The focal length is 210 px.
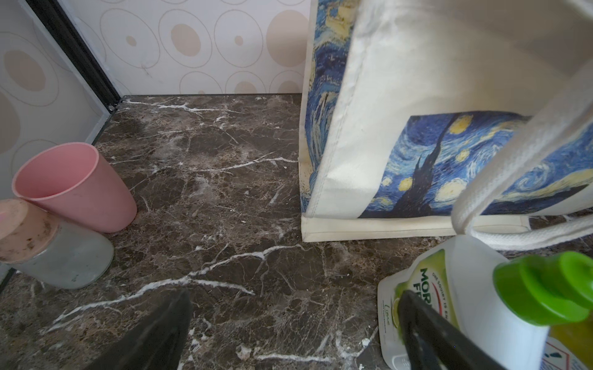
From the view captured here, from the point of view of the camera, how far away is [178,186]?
1.146ft

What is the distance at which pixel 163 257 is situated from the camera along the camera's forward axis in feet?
0.928

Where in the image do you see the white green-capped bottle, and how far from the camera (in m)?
(465, 266), 0.141 m

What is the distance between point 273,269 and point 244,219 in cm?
8.5

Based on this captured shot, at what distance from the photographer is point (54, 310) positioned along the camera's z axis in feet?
0.801

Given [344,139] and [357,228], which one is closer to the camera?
[344,139]

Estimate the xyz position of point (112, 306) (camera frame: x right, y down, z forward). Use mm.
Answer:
(-217, 137, 248)

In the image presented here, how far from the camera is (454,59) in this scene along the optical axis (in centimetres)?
10.8

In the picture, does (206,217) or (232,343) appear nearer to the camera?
(232,343)

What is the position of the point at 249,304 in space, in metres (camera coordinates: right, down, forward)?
(-0.055, 0.138, 0.255)

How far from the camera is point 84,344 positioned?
0.228m

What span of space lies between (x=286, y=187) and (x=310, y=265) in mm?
128

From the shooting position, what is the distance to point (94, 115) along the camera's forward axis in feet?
1.577

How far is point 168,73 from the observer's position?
49.0 cm

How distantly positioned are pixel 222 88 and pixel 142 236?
0.379 m

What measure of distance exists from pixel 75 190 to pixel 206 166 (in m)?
0.175

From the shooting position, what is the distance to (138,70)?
0.478 m
